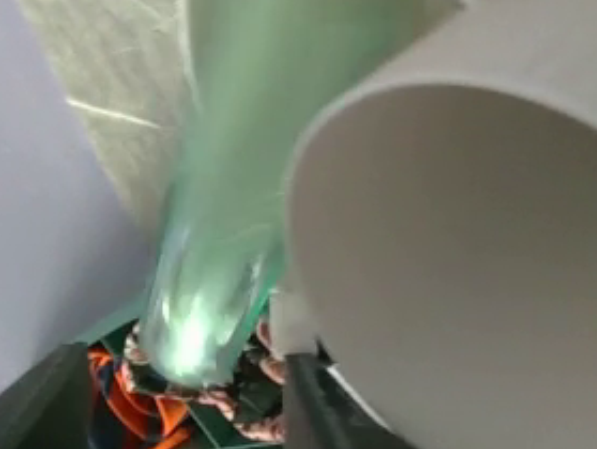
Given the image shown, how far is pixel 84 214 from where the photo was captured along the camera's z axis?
0.394 m

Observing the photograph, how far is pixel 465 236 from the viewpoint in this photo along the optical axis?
0.365 ft

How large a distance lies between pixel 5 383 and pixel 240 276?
0.275m

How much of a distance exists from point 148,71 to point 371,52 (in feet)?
0.638

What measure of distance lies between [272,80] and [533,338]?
6.2 centimetres

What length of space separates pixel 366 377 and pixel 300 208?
0.091 ft

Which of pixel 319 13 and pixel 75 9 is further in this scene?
pixel 75 9

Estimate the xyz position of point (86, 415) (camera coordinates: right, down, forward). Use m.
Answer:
(-0.035, 0.031, 0.133)

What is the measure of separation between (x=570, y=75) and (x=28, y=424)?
7.2cm

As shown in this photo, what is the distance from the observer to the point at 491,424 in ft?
0.364

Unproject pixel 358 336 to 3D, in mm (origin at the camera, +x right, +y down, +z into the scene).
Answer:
(8, 15, 113)

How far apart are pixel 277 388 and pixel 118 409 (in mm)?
141

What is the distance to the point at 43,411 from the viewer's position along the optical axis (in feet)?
0.343

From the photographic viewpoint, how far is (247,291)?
5.42 inches

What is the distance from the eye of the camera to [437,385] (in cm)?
11.4

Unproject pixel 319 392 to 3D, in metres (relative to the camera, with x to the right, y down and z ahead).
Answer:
(0.003, 0.024, 0.118)

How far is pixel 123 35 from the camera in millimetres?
326

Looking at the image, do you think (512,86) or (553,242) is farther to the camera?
(553,242)

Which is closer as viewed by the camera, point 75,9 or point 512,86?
point 512,86

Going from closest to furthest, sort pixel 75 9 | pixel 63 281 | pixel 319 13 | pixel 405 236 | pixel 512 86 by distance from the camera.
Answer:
pixel 512 86 < pixel 405 236 < pixel 319 13 < pixel 75 9 < pixel 63 281

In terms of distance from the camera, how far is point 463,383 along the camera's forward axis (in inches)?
4.47

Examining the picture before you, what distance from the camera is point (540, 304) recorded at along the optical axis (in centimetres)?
11.3

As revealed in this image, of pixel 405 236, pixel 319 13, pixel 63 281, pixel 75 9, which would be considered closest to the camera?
pixel 405 236
